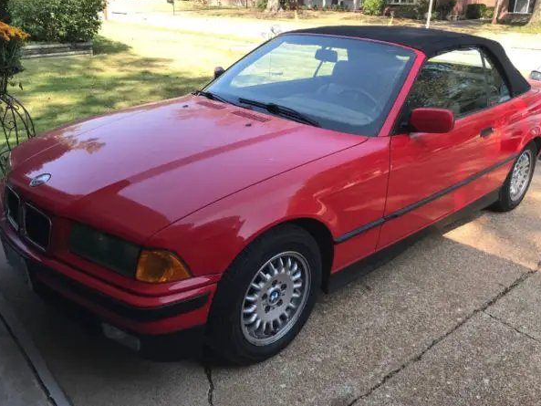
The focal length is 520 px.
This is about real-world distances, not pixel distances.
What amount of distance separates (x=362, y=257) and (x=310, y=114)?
0.93 m

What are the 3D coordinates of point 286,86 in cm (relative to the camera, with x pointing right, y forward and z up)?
(11, 359, 81)

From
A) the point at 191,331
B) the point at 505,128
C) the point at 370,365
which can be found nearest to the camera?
the point at 191,331

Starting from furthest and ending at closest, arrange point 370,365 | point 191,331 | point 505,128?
point 505,128
point 370,365
point 191,331

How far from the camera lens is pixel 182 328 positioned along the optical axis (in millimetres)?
2240

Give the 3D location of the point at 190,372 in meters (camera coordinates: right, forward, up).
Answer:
(-0.41, 2.65, -0.87)

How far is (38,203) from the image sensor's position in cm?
242

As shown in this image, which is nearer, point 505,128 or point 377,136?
point 377,136

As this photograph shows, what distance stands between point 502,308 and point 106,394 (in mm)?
2442

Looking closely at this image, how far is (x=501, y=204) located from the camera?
15.5 ft

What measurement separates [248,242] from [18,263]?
119 cm

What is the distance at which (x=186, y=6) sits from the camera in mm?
46973

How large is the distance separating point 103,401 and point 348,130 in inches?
76.2

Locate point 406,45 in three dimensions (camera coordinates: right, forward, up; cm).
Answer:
(89, 338, 104)

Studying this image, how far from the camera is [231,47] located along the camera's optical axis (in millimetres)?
15646

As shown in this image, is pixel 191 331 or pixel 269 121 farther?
pixel 269 121

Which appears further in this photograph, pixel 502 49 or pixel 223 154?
pixel 502 49

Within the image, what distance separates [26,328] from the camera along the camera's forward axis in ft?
9.51

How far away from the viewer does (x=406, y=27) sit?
3.89 metres

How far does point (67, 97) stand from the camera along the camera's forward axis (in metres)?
8.12

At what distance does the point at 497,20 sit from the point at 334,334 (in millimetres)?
39760

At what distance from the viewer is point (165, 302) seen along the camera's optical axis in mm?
2142

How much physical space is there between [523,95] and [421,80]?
162 centimetres
